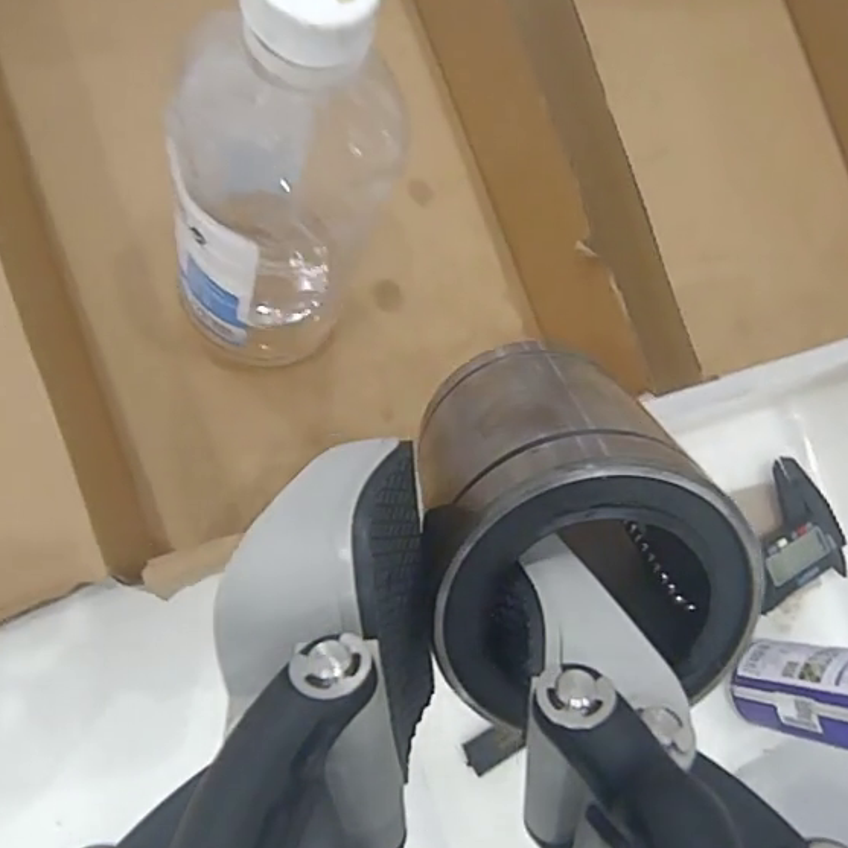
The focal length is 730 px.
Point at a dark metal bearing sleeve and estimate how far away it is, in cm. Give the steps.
Location: (533, 446)
Endpoints: (425, 543), (740, 515)
Size in the image = √((740 − 425)² + (543 − 515)²) = 316 px
Physical size ≈ 5.2 cm
Distance = focal length × physical size ÷ size in the image = 730 × 5.2 ÷ 316 = 12.0 cm
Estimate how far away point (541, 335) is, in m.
0.36
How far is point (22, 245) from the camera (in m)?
0.26
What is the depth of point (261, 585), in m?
0.11
